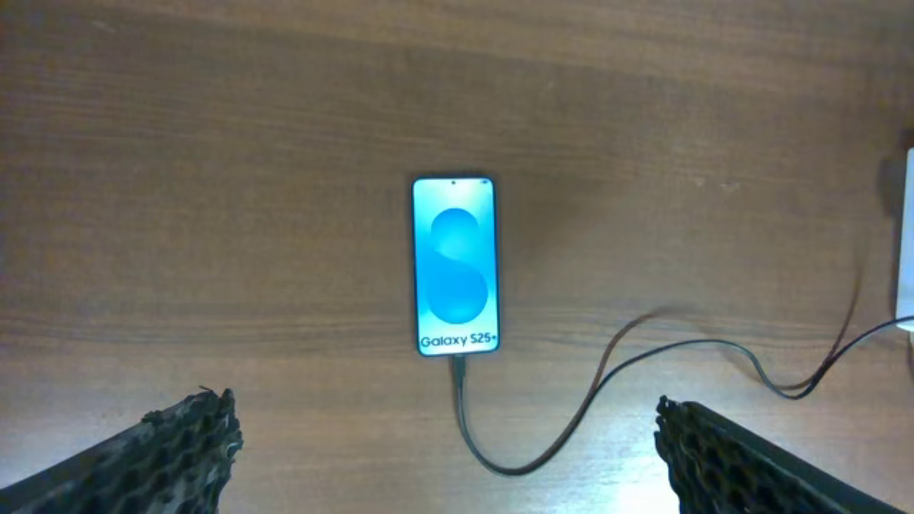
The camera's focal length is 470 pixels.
Measured end to end, the phone at (454, 234) is approximately 0.157m.
To fit around the phone at (454, 234), the fingers should spread 0.072m.
